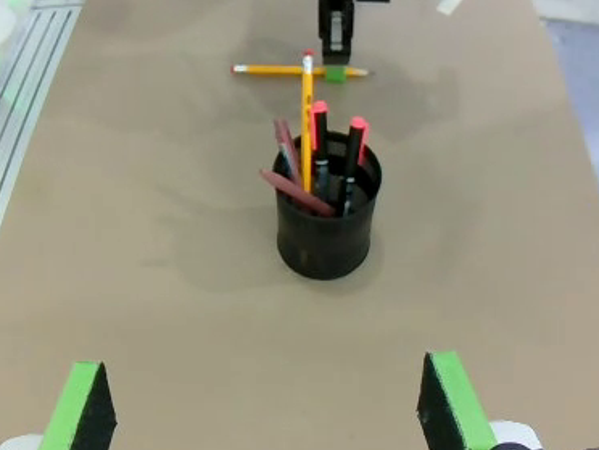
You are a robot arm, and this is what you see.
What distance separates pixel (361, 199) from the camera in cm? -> approximately 48.4 centimeters
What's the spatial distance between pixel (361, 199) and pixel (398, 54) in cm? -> approximately 24.6 centimeters
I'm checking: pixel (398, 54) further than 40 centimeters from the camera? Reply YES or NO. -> YES
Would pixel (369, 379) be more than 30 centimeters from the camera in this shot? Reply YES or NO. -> YES
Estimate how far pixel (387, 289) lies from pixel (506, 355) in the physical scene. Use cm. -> approximately 11.7 centimeters
